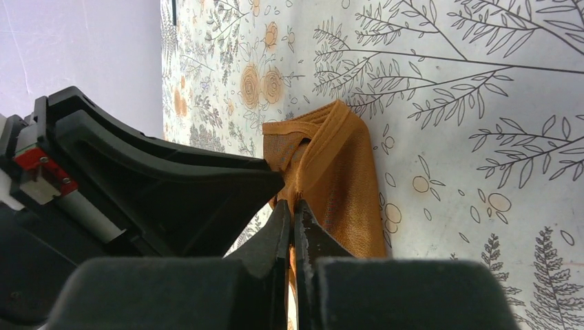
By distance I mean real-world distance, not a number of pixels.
Euclidean the point at <123, 241>–the point at <266, 247> = 7.9cm
farther from lens, the point at <77, 108> or the point at <343, 13> = the point at <343, 13>
3D dist the point at <343, 13> to the point at <562, 298> = 16.2cm
measured depth of the point at <123, 241> = 12.8cm
estimated depth of the point at <266, 247> = 8.6cm
